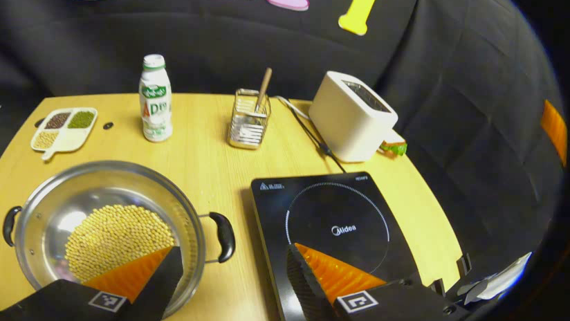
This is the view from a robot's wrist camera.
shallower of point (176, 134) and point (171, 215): Point (171, 215).
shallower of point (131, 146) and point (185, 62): Point (131, 146).
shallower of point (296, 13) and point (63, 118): Point (63, 118).
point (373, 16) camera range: 611 mm.
